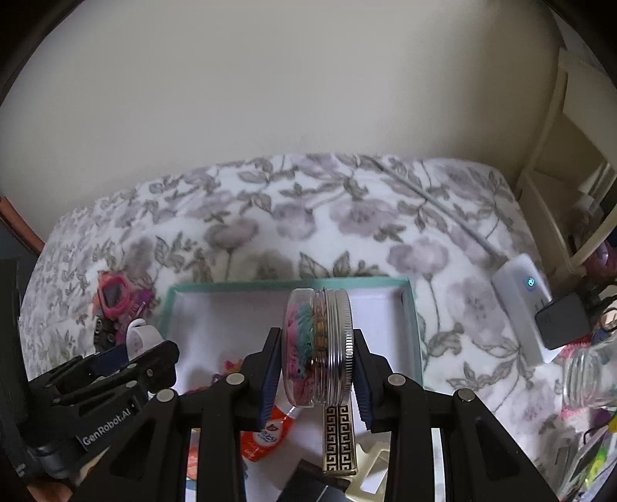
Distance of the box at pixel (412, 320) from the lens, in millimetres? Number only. 174
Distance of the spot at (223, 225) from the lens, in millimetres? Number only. 280
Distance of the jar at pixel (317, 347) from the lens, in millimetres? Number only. 89
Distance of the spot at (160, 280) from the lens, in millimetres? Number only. 254
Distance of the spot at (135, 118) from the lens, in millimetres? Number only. 274
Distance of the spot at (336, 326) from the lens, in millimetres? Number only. 92
